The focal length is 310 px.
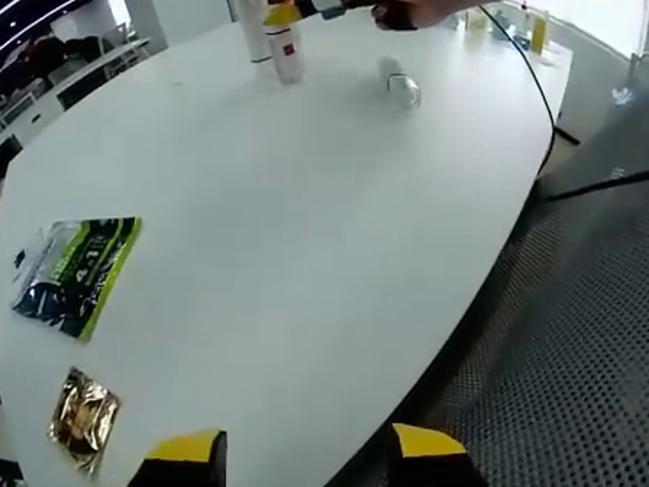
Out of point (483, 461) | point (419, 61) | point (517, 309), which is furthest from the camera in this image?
point (419, 61)

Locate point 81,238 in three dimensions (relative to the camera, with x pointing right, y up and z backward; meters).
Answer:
(-0.236, 0.015, -0.232)

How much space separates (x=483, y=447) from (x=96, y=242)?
0.327 metres

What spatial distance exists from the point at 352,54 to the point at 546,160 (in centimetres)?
36.3

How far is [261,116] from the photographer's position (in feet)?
1.068

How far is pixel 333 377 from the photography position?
146 mm

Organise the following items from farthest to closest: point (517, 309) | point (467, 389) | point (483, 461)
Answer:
point (517, 309)
point (467, 389)
point (483, 461)

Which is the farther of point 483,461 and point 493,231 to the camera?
point 493,231

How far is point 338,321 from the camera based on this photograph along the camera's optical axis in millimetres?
166

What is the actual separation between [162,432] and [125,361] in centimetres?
5.6

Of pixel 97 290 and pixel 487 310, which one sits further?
pixel 97 290

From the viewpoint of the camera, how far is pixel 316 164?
0.255 meters

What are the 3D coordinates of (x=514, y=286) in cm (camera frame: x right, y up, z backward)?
(13.0, -2.4, -17.8)

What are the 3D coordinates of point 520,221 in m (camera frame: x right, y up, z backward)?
(0.159, 0.024, -0.211)

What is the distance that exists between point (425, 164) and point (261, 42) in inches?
11.49

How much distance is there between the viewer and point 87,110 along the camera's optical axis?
0.552m

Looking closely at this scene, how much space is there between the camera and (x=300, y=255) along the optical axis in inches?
7.71

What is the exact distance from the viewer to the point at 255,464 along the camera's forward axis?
0.118 meters

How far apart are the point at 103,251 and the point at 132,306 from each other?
7.8 cm

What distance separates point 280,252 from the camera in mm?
198

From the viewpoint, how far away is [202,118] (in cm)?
34.9

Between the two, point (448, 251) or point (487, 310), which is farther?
point (448, 251)

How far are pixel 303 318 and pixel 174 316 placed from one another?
84 mm
